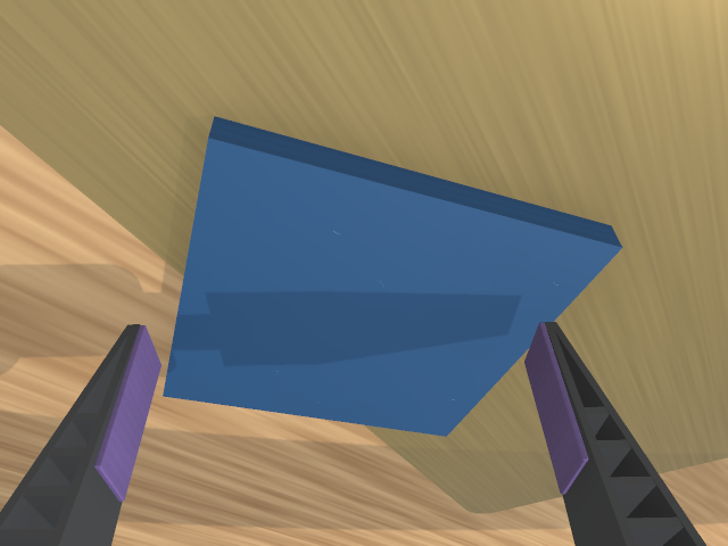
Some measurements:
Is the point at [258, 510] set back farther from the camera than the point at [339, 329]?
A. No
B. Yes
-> B. Yes
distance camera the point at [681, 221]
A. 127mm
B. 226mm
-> A. 127mm
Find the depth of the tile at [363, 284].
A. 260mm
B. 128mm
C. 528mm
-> B. 128mm
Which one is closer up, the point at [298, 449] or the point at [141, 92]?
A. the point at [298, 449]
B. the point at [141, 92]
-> B. the point at [141, 92]
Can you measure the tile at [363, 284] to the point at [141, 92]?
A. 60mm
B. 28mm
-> A. 60mm
